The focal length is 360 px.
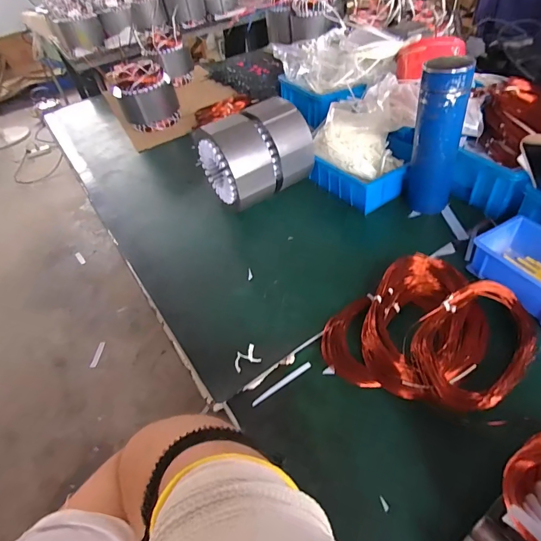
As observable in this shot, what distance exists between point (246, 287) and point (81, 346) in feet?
4.463

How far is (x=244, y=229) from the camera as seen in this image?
0.628m

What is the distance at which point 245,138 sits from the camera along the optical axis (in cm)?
58.4

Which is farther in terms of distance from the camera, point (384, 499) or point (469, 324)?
point (469, 324)

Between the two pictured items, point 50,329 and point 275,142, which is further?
point 50,329

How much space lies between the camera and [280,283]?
0.520 metres

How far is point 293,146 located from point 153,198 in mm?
330

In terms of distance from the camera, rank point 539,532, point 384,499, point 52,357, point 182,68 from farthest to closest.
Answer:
1. point 52,357
2. point 182,68
3. point 384,499
4. point 539,532

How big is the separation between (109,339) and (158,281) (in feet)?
3.488

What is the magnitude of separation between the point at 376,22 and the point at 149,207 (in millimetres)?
883

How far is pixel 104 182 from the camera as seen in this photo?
0.827 meters

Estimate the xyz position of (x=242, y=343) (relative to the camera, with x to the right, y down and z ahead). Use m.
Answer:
(-0.034, 0.090, 0.453)

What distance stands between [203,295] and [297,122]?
1.093ft

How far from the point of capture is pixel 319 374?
42.3 centimetres

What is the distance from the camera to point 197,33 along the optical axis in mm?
1580

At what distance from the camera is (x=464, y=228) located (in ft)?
1.783

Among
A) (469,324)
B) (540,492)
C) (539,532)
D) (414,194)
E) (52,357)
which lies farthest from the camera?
(52,357)

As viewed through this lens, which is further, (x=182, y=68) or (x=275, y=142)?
(x=182, y=68)

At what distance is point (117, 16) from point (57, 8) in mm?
211

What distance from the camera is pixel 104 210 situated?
2.404ft

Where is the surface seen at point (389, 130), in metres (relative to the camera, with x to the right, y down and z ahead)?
(0.205, -0.243, 0.612)

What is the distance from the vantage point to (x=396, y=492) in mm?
338

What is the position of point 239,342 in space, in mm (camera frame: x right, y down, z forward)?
(-38, 89, 454)
